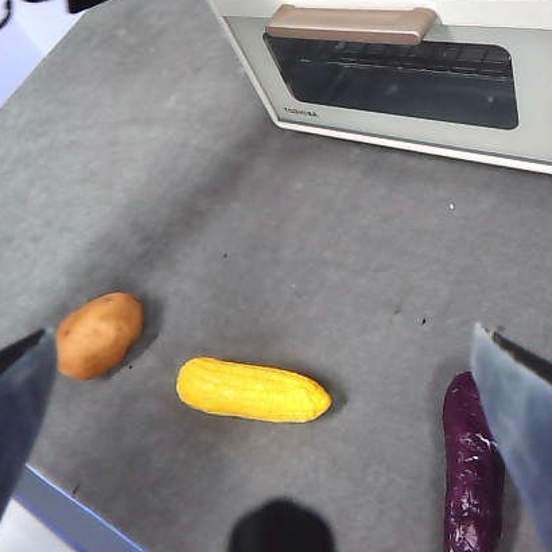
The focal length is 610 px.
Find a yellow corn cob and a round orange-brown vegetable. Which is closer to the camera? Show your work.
Yellow corn cob: at (216, 387), depth ≈ 48.8 cm
Round orange-brown vegetable: at (96, 335), depth ≈ 55.3 cm
Depths: 48.8 < 55.3
Closer to the camera: yellow corn cob
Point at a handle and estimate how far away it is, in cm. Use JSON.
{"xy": [350, 26], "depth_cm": 43.9}
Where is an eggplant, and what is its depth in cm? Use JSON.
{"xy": [475, 467], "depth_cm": 39.0}
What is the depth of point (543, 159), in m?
0.492
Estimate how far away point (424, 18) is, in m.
0.416
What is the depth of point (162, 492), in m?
0.498
